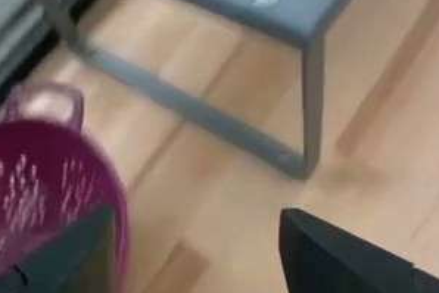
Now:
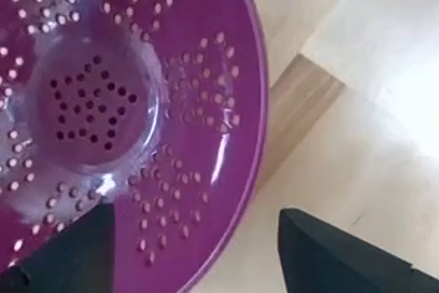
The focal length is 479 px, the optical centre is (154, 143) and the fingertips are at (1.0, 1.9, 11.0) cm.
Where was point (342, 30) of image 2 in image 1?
[206, 226]
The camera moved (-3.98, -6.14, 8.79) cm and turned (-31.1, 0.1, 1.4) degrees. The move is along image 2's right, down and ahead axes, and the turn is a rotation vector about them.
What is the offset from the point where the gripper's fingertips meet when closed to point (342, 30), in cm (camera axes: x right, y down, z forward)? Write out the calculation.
Same point in image 1: (206, 226)
Lens distortion: small
Without the rotation = (206, 226) rotated by (31.1, -0.1, -1.4) degrees = (207, -45)
Parallax in x = 207 - 342 = -135 px
Pixels from centre = 207 - 154 = 53 px
Depth = (focal length * move right - pixels from centre * move ahead) / parallax = (479 * (-3.98) - 53 * 8.79) / (-135) = (-1906.42 - 465.87) / (-135) = -2372.29 / (-135) = 17.6 cm
Right of the camera = (x - centre x) * depth / focal length = (342 - 154) * 17.6 / 479 = 6.9 cm
Down from the camera = (y - centre y) * depth / focal length = (30 - 143) * 17.6 / 479 = -4.2 cm
Offset = (right, down, depth) - fingertips = (6.9, -4.2, 17.6) - (1.0, 1.9, 11.0) = (5.9, -6.1, 6.6) cm
Between the fingers? no
